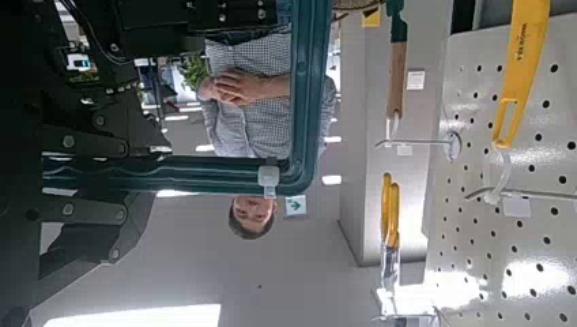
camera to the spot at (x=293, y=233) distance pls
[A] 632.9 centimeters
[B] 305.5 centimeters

B

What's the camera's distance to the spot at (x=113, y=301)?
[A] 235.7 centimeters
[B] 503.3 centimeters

A

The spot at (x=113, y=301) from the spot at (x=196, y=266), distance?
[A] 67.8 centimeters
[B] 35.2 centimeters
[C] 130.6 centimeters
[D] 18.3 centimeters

A

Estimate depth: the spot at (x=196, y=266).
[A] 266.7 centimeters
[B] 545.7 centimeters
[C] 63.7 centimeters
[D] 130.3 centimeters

A

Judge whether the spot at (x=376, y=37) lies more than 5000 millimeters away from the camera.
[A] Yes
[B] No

B

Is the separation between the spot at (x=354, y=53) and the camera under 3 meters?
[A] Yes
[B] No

A

